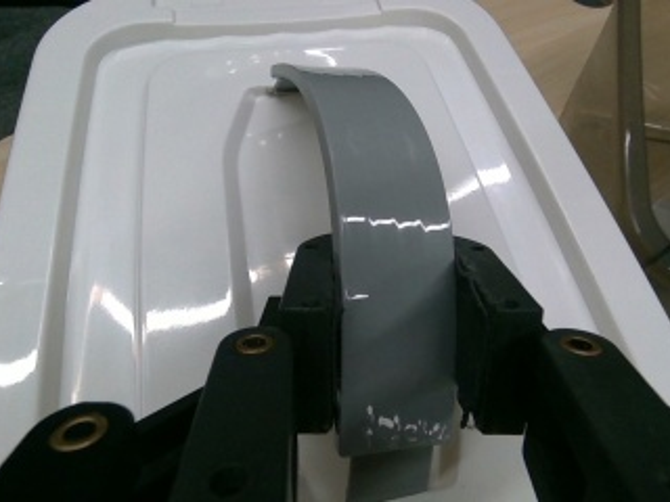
further back: point (x=172, y=438) or the strap at (x=394, y=346): The strap at (x=394, y=346)
depth reading for point (x=453, y=289): 9 cm
point (x=518, y=30) to the strap at (x=394, y=346) dist: 42 cm
deeper of point (x=428, y=371) and point (x=664, y=249): Point (x=664, y=249)
